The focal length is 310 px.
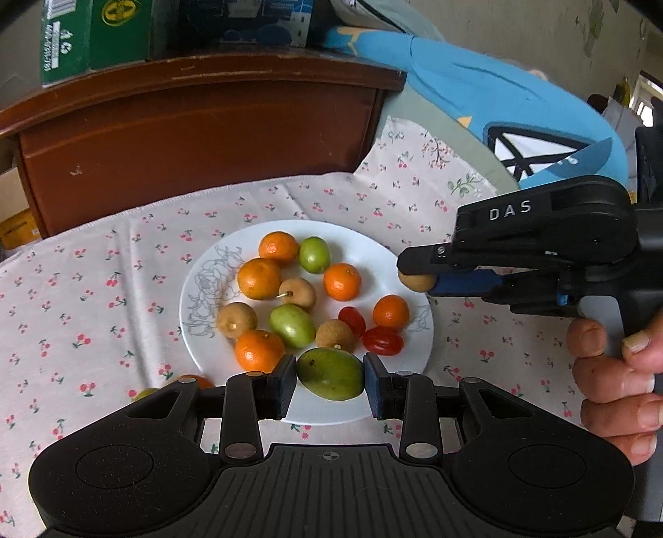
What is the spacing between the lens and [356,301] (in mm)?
264

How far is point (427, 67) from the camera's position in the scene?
0.30m

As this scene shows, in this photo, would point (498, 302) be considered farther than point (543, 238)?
Yes

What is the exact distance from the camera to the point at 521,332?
0.28m

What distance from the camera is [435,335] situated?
10.36 inches

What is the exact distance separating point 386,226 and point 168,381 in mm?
286

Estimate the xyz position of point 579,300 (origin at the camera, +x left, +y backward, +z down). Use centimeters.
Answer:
(-14.8, -14.2, 0.8)

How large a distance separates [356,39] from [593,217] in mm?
477

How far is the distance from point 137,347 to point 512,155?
38.0cm

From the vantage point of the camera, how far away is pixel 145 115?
0.23 m

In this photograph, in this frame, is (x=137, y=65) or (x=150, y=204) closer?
(x=137, y=65)

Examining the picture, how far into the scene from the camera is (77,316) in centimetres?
19.8

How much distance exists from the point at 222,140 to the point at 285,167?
9.7 centimetres

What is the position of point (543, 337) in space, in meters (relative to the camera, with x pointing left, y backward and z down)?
(-0.229, -0.275, 0.056)

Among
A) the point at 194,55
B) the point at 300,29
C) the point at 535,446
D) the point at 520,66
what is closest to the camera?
the point at 535,446

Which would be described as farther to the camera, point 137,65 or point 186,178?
point 186,178

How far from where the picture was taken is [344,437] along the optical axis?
18.6 cm

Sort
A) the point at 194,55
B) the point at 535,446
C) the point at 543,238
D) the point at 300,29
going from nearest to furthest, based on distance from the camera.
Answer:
the point at 535,446, the point at 543,238, the point at 194,55, the point at 300,29

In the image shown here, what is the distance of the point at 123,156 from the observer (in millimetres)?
245

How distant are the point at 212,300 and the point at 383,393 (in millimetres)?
170

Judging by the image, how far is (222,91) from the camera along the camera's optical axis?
25.6 centimetres

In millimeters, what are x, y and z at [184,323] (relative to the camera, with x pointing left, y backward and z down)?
(107, -204, 27)

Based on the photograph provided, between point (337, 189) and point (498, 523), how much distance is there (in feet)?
1.29
